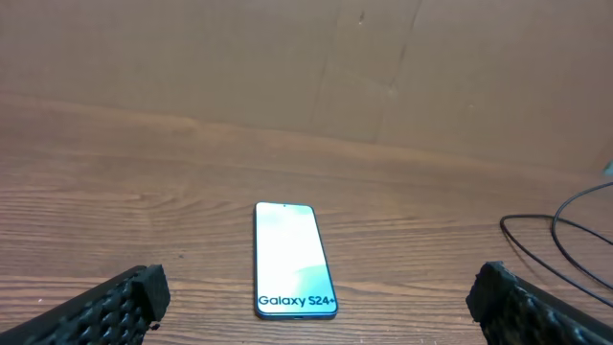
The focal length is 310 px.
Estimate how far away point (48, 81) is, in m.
0.515
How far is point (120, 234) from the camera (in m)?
0.310
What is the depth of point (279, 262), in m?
0.312
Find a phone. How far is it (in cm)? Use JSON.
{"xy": [294, 293], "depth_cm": 28.3}
